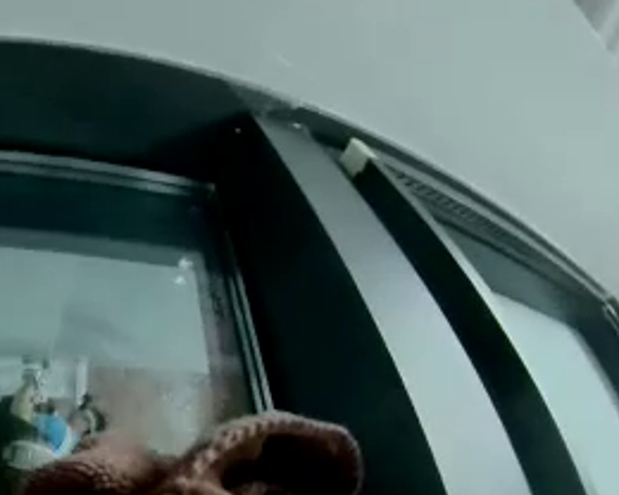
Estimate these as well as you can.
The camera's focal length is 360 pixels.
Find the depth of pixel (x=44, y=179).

28.9 centimetres.

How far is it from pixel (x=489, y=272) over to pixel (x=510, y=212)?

roughly 11.0 centimetres

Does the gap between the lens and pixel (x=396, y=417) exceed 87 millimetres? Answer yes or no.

yes

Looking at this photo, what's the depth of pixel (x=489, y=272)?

The depth is 51.4 centimetres.

